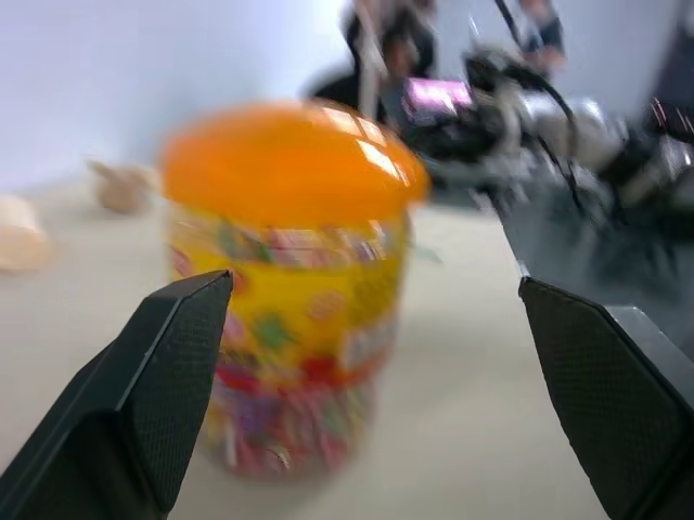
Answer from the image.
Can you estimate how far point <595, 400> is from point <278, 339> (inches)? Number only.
6.2
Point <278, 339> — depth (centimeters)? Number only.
21.0
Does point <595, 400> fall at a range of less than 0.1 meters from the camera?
yes
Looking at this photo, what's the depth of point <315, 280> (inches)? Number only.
7.7
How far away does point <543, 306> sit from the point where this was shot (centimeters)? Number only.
9.3
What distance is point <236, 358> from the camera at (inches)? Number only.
8.7
